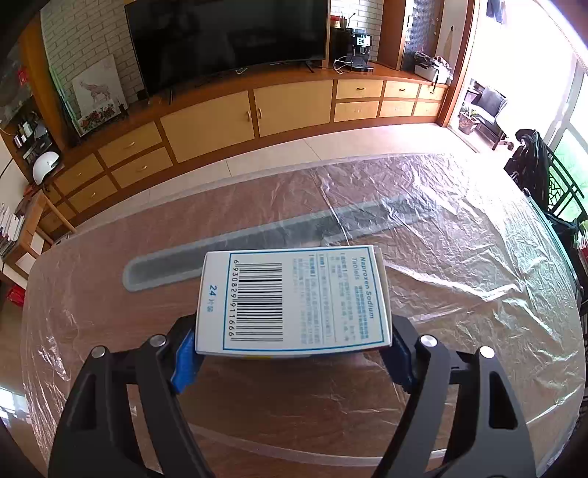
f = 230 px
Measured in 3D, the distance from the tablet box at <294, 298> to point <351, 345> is 2.8 cm.
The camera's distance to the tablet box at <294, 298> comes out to 8.4 cm.
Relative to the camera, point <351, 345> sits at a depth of 7.3 cm.
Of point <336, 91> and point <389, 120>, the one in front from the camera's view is point <336, 91>.
